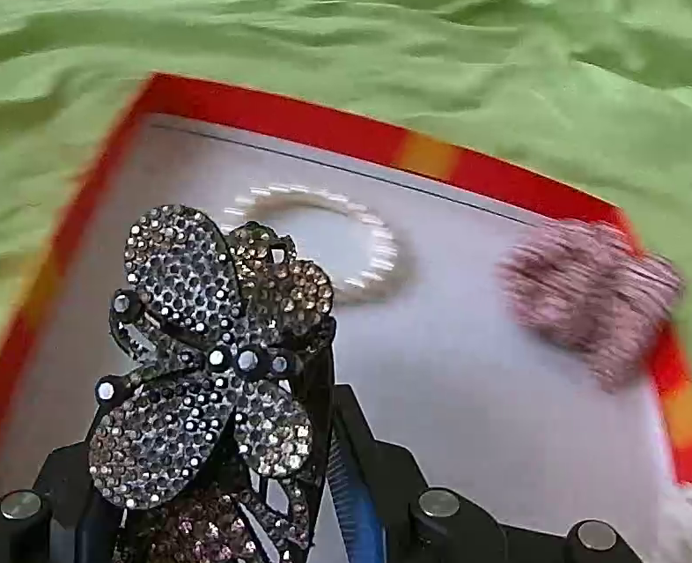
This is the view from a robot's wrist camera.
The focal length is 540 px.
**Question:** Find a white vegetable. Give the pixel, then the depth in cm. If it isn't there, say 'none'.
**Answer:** none

